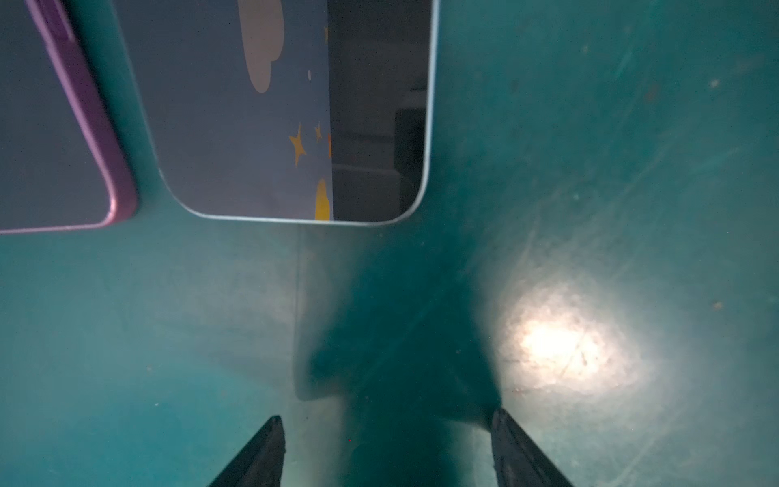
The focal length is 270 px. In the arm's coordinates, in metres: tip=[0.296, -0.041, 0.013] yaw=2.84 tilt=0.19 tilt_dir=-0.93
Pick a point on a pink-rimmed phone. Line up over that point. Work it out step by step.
Pink-rimmed phone: pixel (66, 178)
Spot straight below the gripper: (384, 411)
Gap right in the image ≈ -0.094 m
Gap up in the image ≈ 0.077 m
Image right, in the arm's axes = (cos(yaw), sin(yaw)) = (cos(2.84), sin(2.84)) = (-0.955, 0.297)
Image up, in the arm's axes = (-sin(yaw), cos(yaw)) = (-0.297, -0.955)
Move = gap right * image right + gap up * image up = -0.094 * (-0.955, 0.297) + 0.077 * (-0.297, -0.955) = (0.067, -0.101) m
New position = tip + move = (0.296, -0.041) + (0.067, -0.101) = (0.363, -0.142) m
Distance to move = sqrt(0.067^2 + (-0.101)^2) = 0.121 m
Lined up already (within 0.02 m)? 0.121 >= 0.02, so no
